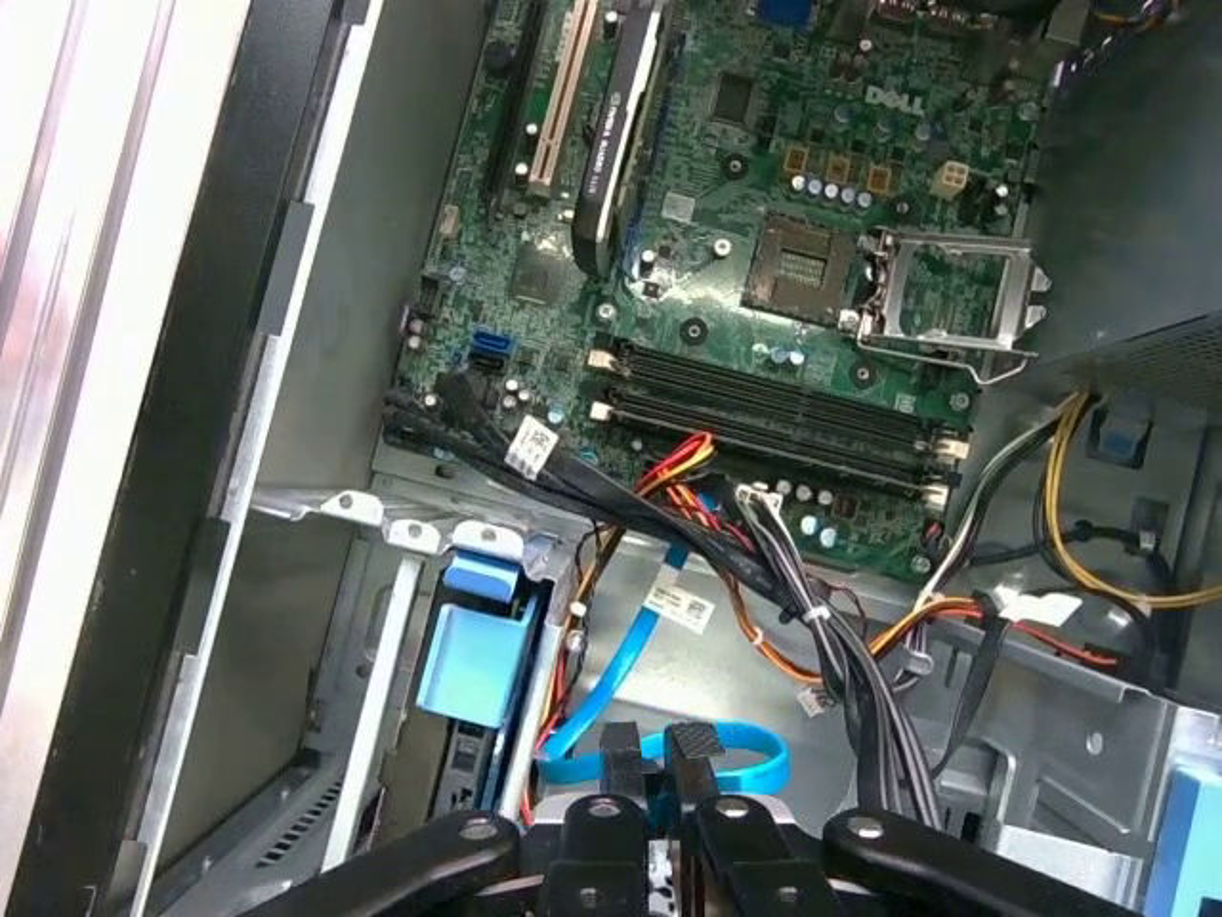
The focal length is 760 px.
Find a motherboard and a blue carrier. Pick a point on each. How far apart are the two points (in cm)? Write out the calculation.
Motherboard: at (764, 251), depth ≈ 32.7 cm
Blue carrier: at (470, 654), depth ≈ 18.4 cm
Offset across the image ≈ 17.2 cm
Depth offset = 32.7 − 18.4 = 14.3 cm
Straight-line distance = √(offset across the image² + depth offset²) = √(17.2² + 14.3²) = 22.4 cm
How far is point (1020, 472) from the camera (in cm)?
33.2
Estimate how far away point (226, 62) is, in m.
0.350
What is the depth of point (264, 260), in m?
0.172
